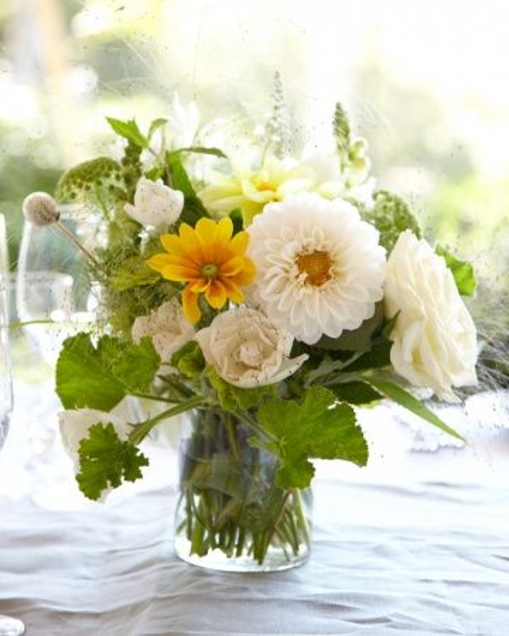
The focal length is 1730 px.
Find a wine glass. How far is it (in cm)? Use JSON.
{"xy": [55, 280], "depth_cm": 141.9}
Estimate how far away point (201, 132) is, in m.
1.403
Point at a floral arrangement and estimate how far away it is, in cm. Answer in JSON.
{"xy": [249, 320], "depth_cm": 125.8}
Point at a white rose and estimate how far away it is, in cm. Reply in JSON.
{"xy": [429, 320], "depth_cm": 127.9}
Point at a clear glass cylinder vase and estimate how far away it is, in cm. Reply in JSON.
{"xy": [236, 501], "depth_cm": 137.4}
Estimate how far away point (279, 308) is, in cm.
125.3
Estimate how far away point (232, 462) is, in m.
1.374
